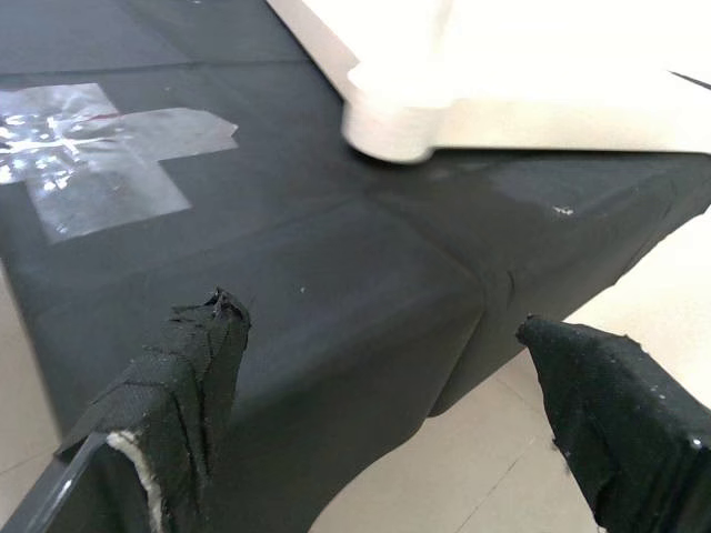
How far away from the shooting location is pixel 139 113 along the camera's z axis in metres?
0.276

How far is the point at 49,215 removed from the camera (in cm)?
19.7

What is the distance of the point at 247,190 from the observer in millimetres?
243

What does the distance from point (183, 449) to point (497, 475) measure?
851 millimetres

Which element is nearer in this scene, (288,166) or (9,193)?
(9,193)

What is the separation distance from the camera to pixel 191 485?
73 mm

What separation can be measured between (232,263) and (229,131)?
0.376 feet

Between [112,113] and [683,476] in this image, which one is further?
[112,113]

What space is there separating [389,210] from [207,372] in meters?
0.196

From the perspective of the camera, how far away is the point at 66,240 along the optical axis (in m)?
0.190

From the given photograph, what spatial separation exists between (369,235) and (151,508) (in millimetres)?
187

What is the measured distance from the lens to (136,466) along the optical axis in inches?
2.34

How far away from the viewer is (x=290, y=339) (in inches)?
7.21

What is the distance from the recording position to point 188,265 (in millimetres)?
198

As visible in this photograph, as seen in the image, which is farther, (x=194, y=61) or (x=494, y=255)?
(x=194, y=61)

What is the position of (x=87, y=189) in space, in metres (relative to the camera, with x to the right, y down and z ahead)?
(-0.131, -0.037, 0.215)

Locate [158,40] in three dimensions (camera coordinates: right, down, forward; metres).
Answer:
(-0.165, -0.185, 0.365)

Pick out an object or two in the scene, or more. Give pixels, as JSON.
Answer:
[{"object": "white corner socket", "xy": [390, 128]}]
